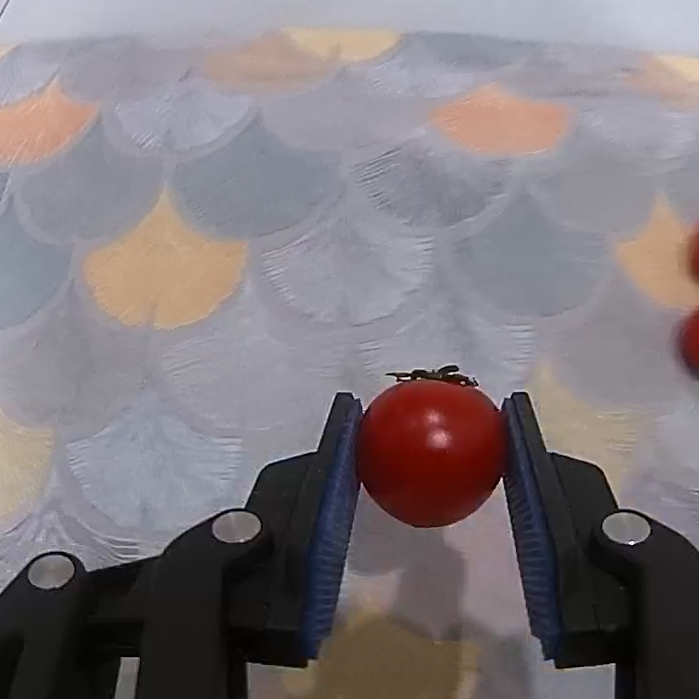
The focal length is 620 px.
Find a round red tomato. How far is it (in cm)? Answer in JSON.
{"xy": [430, 447], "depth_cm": 10.5}
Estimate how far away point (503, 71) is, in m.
0.273
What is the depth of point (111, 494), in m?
0.161
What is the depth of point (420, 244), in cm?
21.4
